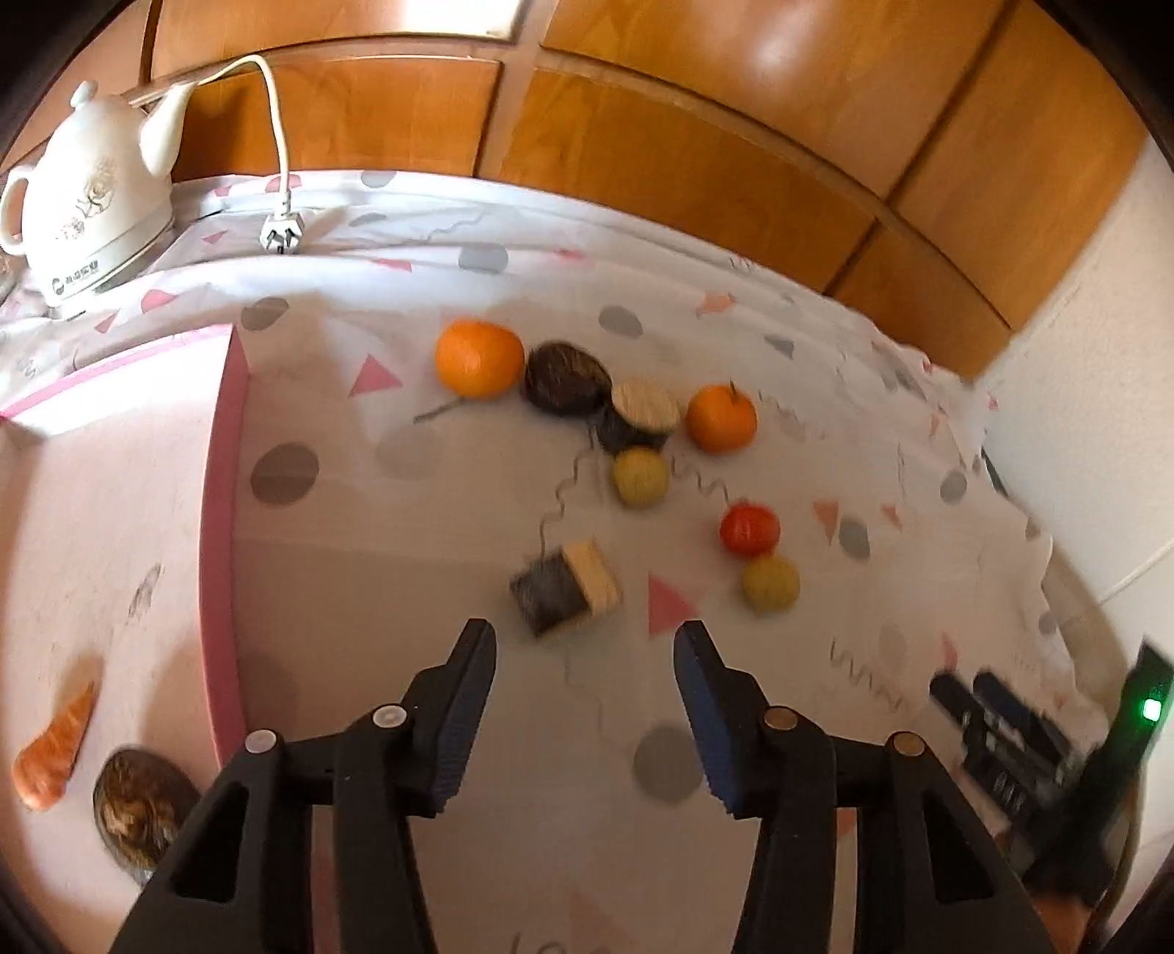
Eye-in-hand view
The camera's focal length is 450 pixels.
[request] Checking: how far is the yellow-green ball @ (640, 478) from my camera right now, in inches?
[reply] 7.6 in
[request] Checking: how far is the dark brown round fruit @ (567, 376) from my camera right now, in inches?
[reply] 8.2 in
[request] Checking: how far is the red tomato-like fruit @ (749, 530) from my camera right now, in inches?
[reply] 7.6 in
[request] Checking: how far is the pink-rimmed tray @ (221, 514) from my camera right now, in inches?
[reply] 4.6 in
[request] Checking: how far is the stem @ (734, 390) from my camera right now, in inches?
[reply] 8.9 in
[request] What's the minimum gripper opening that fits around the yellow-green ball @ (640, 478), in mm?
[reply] 26 mm
